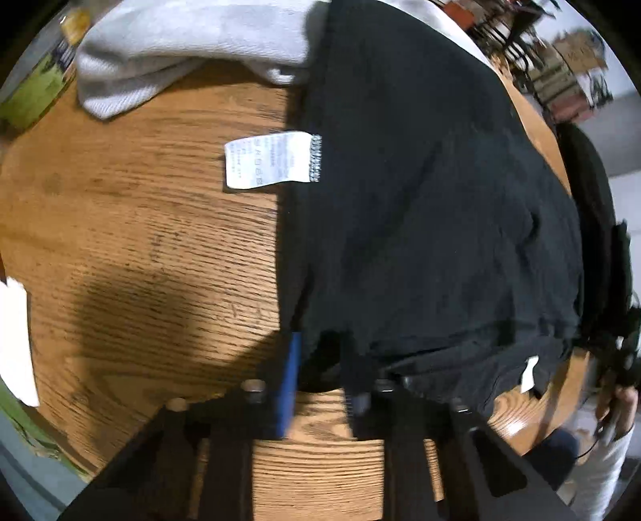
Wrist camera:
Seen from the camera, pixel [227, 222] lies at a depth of eleven centimetres.
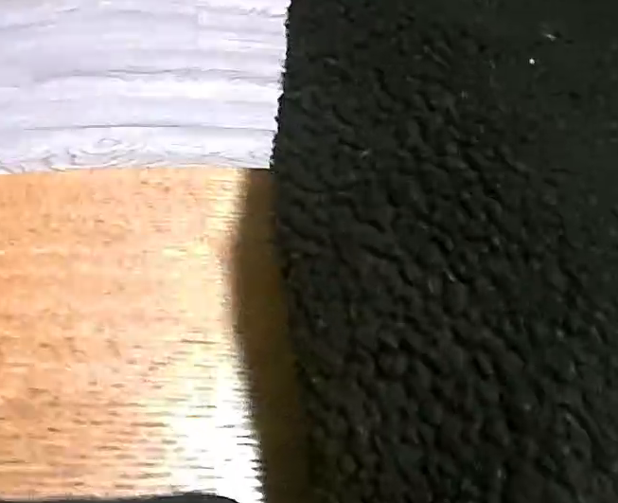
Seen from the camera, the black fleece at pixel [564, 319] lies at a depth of thirteen centimetres.
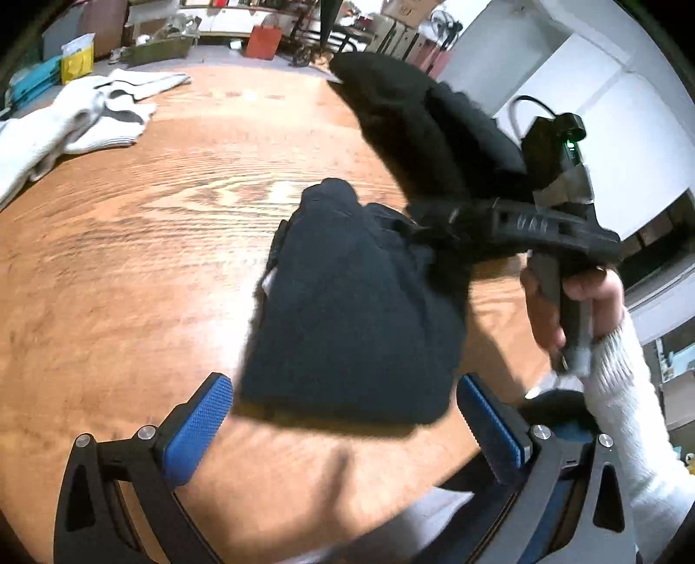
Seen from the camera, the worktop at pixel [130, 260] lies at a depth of fourteen centimetres.
